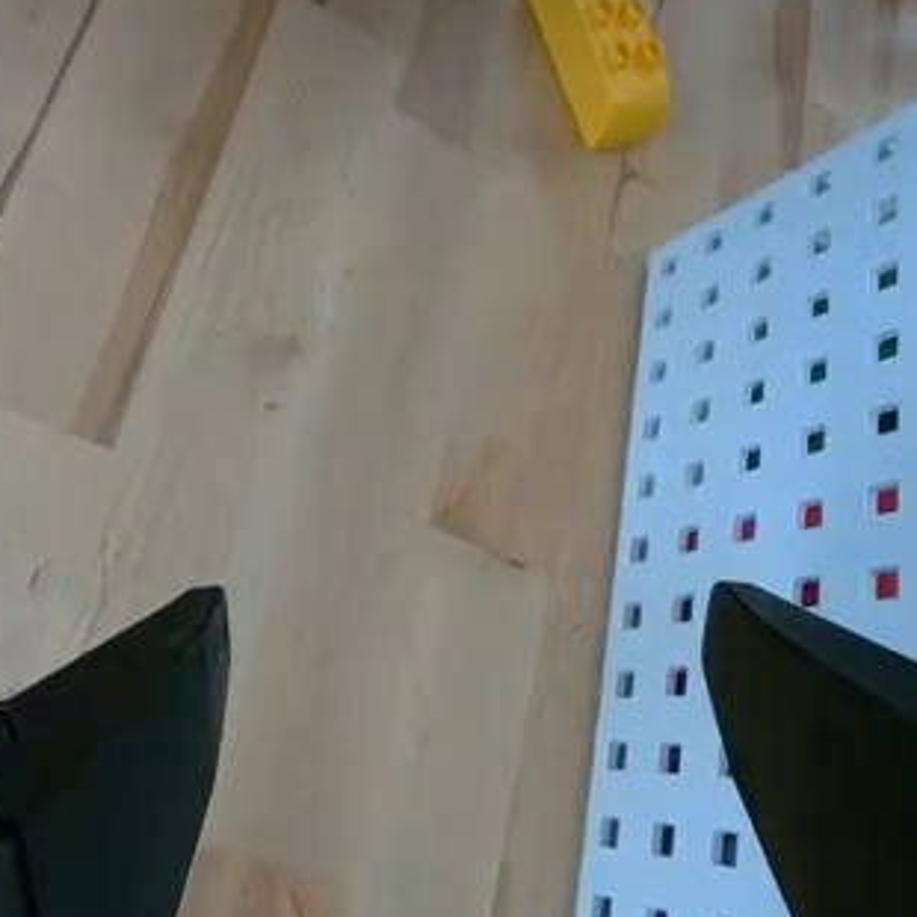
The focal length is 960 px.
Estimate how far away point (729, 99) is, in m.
0.383
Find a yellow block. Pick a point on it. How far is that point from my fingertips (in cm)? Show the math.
Where the fingertips would meet: pixel (478, 623), depth ≈ 11.0 cm
Yellow block: pixel (599, 63), depth ≈ 32.0 cm
Forward = object depth − fingertip depth = 32.0 − 11.0 = 21.0 cm
Right of the fingertips ≈ 6.0 cm
Down from the fingertips ≈ -15.1 cm
Straight-line distance = √(forward² + right² + down²) = √(21.0² + 6.0² + (-15.1)²) = 26.6 cm
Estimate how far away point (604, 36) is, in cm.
32.3
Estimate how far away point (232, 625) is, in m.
0.233
